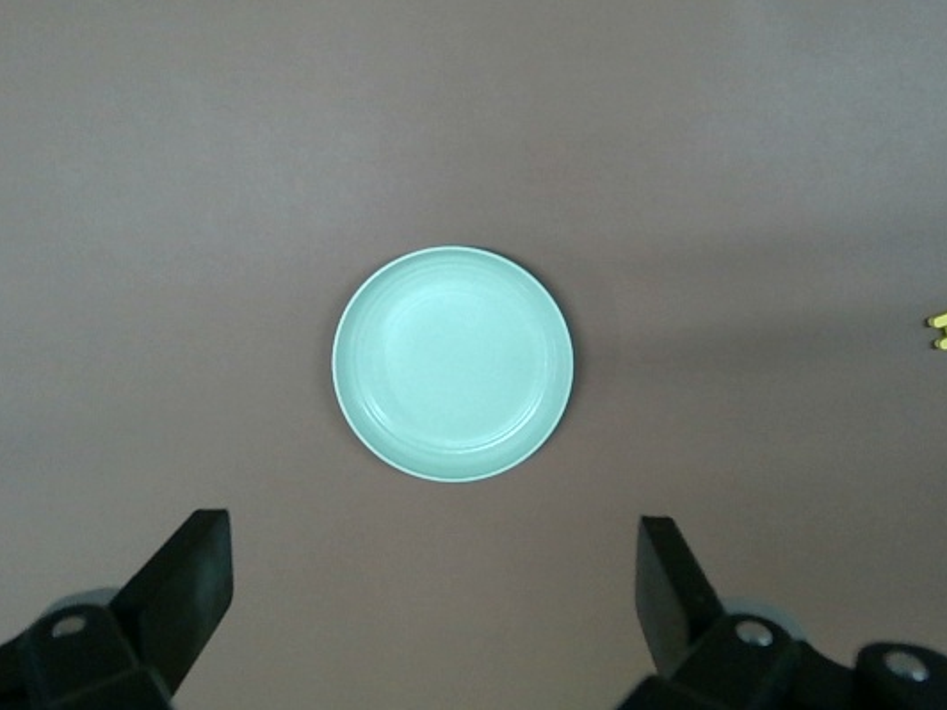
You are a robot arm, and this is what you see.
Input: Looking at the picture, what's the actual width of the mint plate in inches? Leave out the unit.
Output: 8.0
